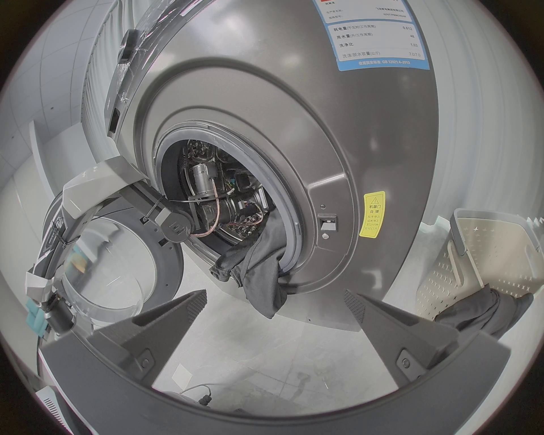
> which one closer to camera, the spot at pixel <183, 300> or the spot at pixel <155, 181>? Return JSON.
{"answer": "spot at pixel <183, 300>"}
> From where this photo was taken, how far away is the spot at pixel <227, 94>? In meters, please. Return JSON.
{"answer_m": 0.112}
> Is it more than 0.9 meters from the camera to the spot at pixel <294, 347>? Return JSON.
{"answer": false}
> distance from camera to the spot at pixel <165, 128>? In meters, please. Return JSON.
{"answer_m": 0.172}
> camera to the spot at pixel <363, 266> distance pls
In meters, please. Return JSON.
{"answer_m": 0.174}
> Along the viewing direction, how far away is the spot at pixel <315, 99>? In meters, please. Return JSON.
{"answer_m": 0.089}
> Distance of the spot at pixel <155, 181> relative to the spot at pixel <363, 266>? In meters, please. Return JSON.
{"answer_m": 0.435}
